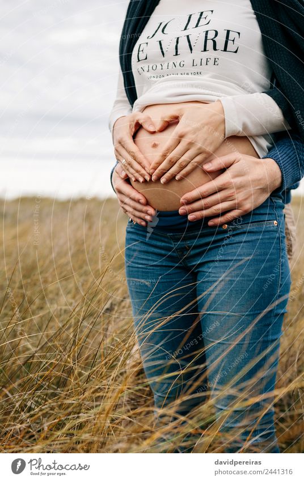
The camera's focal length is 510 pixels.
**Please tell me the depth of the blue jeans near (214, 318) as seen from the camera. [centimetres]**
About 118.3 cm

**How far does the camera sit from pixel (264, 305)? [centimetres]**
About 115.2 cm

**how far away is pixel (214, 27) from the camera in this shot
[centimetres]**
About 118.8 cm

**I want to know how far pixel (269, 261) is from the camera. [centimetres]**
About 114.3 cm

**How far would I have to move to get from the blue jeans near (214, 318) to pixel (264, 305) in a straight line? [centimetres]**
About 11.9 cm

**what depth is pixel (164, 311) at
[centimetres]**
About 128.9 cm

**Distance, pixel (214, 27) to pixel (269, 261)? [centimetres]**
About 55.8 cm

